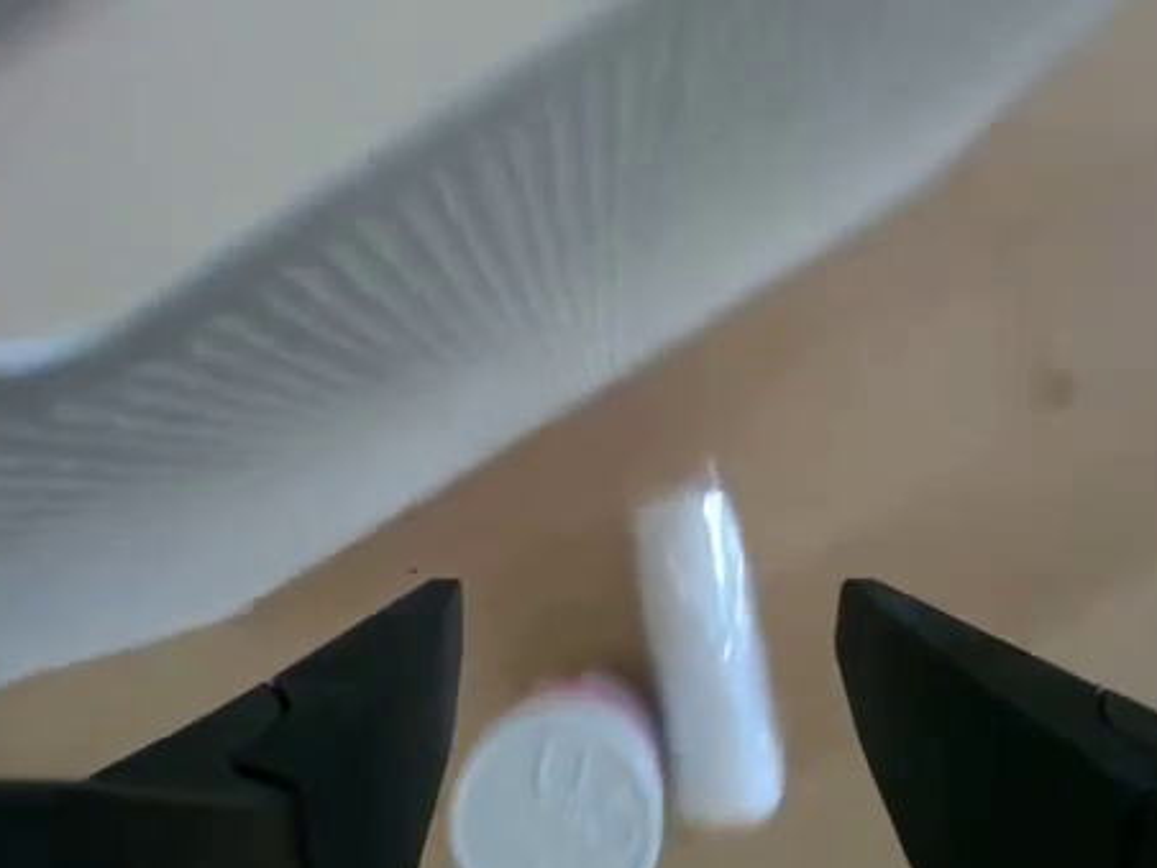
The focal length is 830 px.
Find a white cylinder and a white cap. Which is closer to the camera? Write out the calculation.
White cylinder: pixel (707, 651), depth ≈ 20.4 cm
White cap: pixel (559, 795), depth ≈ 15.0 cm
Depths: 15.0 < 20.4
Answer: white cap
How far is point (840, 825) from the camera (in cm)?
21.6
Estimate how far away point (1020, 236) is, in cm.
23.6
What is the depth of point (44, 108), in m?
0.253
